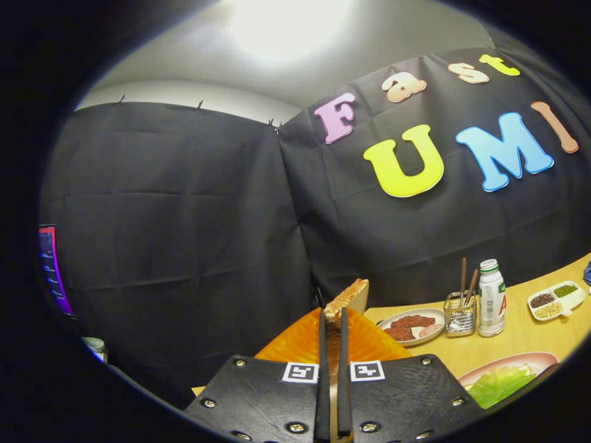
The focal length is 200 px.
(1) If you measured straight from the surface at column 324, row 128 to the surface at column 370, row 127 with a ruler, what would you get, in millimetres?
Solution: about 258 mm
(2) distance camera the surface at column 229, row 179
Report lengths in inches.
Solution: about 32.6 in
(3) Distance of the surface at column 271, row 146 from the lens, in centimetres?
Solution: about 104.0 cm
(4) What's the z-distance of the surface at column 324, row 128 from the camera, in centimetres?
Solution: about 91.4 cm
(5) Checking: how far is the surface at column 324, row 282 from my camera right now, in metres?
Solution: about 0.889 m
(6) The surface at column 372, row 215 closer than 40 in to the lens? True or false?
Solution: true
